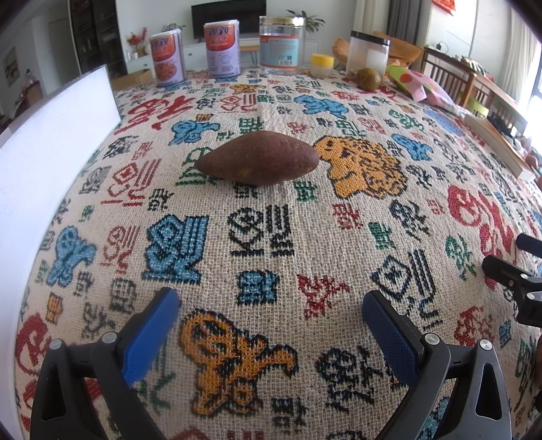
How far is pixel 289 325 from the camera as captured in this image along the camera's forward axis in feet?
0.336

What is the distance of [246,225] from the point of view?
0.466ft

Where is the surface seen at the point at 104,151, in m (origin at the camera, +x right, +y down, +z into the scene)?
(-0.206, -0.087, 0.209)

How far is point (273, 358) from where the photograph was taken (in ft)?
0.303

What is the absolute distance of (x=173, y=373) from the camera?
0.275ft

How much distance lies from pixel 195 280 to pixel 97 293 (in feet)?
0.235

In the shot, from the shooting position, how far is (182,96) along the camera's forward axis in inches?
11.83

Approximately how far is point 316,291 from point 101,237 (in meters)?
0.156

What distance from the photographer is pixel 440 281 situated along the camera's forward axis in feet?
0.377

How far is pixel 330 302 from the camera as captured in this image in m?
0.111

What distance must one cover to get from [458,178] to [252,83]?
342mm

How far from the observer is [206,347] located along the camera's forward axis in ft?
0.311

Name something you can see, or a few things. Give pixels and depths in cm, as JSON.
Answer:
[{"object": "patterned tabletop", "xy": [434, 190], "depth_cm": 16.9}, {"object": "sweet potato", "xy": [257, 158], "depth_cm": 14.0}]

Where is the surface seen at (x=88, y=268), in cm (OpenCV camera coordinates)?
(-13.0, 3.3, 11.6)

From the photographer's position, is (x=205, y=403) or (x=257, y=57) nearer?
(x=205, y=403)

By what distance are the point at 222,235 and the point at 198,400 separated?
0.322 feet

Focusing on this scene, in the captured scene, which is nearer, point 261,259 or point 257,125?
point 261,259

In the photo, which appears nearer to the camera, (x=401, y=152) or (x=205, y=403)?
(x=205, y=403)
